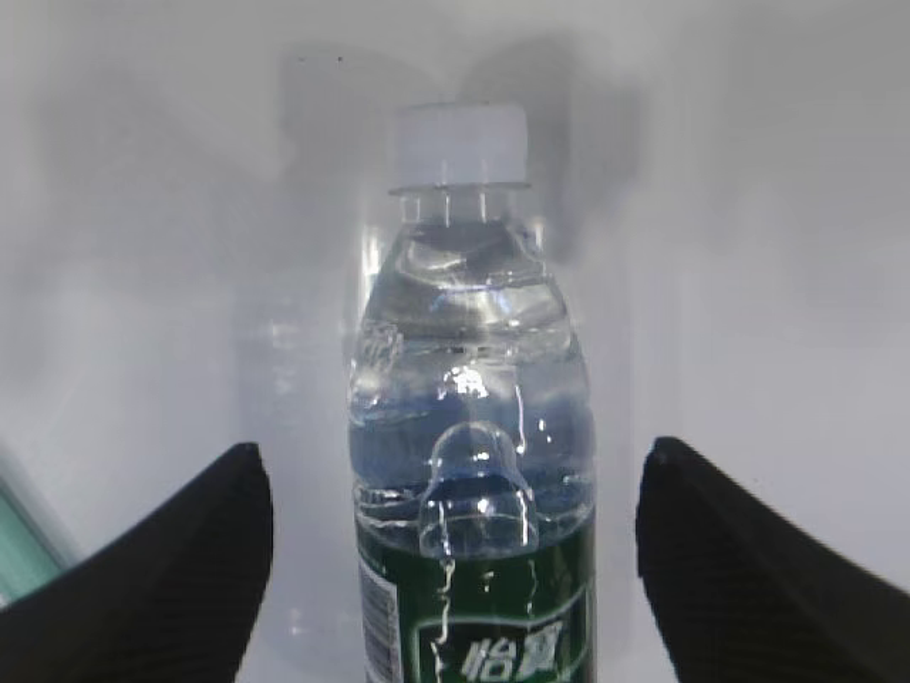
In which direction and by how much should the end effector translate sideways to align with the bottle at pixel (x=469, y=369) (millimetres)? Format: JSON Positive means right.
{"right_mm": 5}
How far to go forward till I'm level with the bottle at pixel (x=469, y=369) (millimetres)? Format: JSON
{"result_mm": 36}
